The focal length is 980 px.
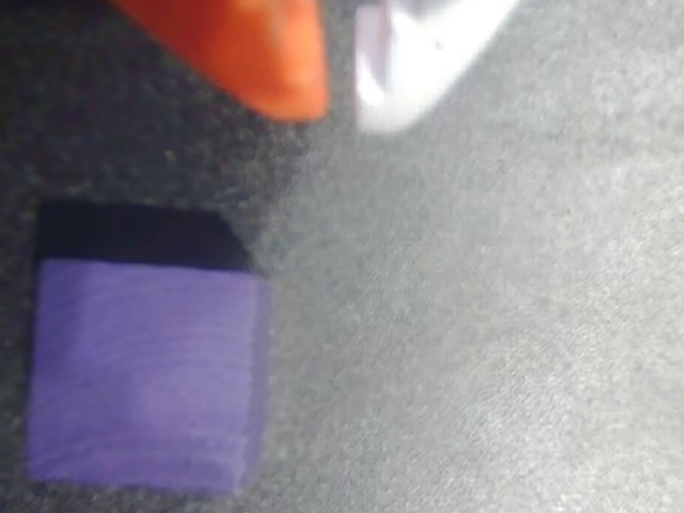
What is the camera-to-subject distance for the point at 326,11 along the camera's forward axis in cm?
11.2

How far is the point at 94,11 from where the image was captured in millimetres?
112

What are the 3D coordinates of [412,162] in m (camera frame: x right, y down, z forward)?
(0.008, -0.011, 0.111)

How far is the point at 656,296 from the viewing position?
10.9cm

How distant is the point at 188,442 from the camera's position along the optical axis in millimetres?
95

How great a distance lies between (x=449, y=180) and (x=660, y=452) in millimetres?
39

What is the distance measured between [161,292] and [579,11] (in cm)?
5.7

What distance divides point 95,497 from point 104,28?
0.054m

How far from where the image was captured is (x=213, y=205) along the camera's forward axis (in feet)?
0.366

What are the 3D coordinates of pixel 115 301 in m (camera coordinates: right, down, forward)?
(-0.022, 0.004, 0.095)

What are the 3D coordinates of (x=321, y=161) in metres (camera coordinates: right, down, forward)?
(-0.002, -0.011, 0.111)

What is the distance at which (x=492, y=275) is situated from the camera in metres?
0.110

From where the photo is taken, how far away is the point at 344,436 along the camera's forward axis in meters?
0.110

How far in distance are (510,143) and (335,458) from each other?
0.134 feet

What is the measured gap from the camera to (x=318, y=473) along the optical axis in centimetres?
11.0

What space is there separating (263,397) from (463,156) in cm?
3.5

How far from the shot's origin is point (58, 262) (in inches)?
3.75

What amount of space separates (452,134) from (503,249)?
14 mm
